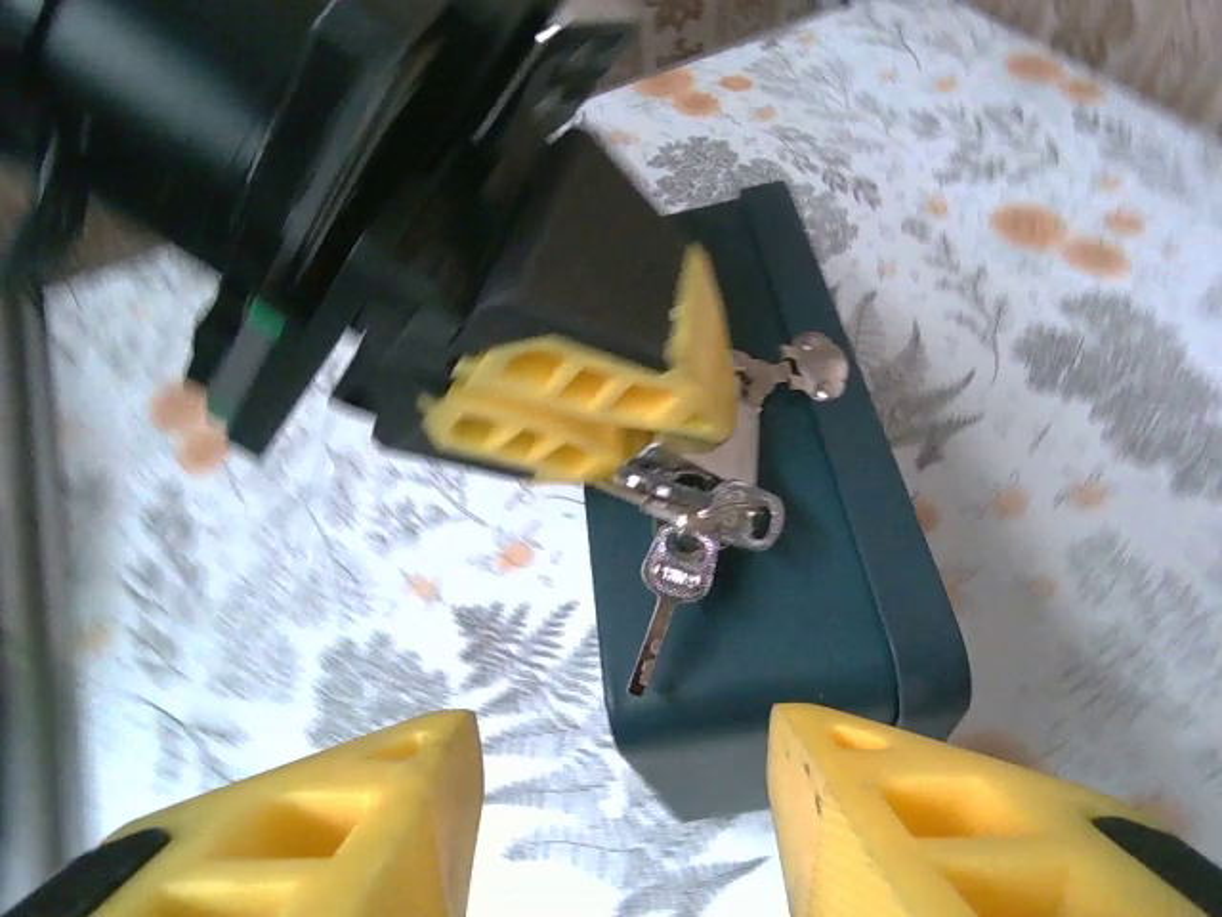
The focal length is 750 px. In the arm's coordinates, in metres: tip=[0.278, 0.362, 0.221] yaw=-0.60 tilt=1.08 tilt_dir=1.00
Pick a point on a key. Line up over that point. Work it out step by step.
Key: at (665, 597)
Spot straight below the gripper: (655, 911)
Offset right in the picture ≈ 0.007 m
Offset up in the picture ≈ 0.040 m
Picture right, in the arm's axes = (cos(yaw), sin(yaw)) = (cos(-0.60), sin(-0.60)) = (0.825, -0.565)
Picture up, in the arm's axes = (-sin(yaw), cos(yaw)) = (0.565, 0.825)
Move = offset right · picture right + offset up · picture up = 0.007 · (0.825, -0.565) + 0.040 · (0.565, 0.825) = (0.028, 0.029) m
New position = tip + move = (0.278, 0.362) + (0.028, 0.029) = (0.306, 0.391) m
Length of the move = √(0.028² + 0.029²) = 0.040 m
Lined up to begin with (within 0.02 m)? 0.040 ≥ 0.02, so no
